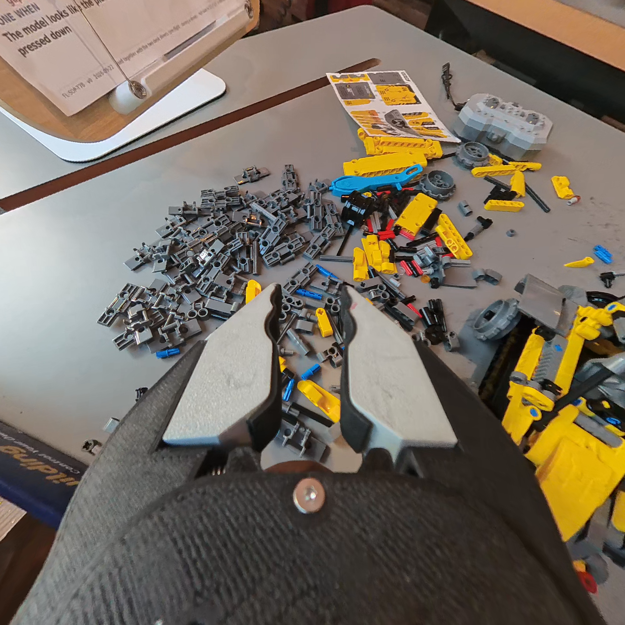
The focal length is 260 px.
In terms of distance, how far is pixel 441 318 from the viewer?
8.81 inches

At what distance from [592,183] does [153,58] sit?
49.6 centimetres

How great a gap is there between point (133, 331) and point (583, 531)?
298 mm

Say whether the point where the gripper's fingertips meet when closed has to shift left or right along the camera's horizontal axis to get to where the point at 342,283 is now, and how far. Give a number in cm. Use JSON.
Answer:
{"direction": "right", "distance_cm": 2.7}

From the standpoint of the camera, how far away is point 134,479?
0.182ft

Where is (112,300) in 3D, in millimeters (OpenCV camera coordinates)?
(-162, -10, 213)

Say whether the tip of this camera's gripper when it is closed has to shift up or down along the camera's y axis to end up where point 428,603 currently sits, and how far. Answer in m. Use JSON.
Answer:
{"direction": "down", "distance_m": 0.057}

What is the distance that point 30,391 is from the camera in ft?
0.593

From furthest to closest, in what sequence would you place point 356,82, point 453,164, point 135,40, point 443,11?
1. point 443,11
2. point 356,82
3. point 453,164
4. point 135,40

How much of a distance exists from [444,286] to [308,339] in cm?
13.7

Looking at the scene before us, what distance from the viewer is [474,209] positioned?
0.951ft

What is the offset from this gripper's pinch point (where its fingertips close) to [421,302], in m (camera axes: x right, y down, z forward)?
(0.098, 0.006, 0.082)

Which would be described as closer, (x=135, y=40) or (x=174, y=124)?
(x=135, y=40)

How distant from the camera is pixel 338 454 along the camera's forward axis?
17.8cm

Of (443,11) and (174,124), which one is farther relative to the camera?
(443,11)

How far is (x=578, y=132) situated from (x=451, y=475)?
549 millimetres

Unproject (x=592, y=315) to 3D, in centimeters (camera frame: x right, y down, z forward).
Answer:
(17.4, 0.2, 16.3)

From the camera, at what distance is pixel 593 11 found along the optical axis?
0.348 meters

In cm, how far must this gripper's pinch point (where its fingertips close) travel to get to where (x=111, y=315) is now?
16.2

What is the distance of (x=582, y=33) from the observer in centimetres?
35.5

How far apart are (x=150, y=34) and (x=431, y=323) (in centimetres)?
34.2

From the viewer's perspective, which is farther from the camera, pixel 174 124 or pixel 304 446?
pixel 174 124

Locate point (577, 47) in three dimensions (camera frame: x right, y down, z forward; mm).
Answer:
(369, -370, 365)

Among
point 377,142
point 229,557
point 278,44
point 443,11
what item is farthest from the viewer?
point 443,11

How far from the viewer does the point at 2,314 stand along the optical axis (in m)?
0.203

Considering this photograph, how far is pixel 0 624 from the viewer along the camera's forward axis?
3.86 inches

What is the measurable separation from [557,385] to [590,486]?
0.051 m
